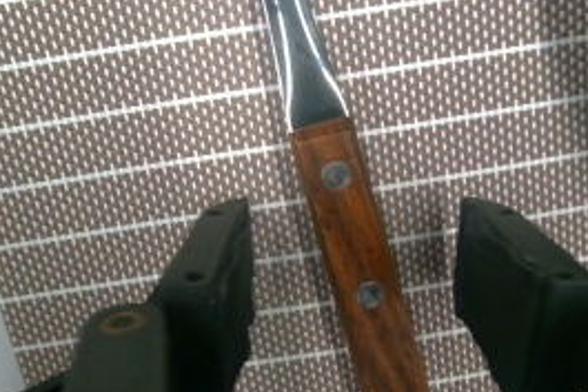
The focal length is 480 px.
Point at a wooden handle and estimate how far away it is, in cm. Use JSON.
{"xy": [347, 220], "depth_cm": 10.1}
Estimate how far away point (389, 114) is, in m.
0.11
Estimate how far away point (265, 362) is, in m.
0.12
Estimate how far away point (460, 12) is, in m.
0.10
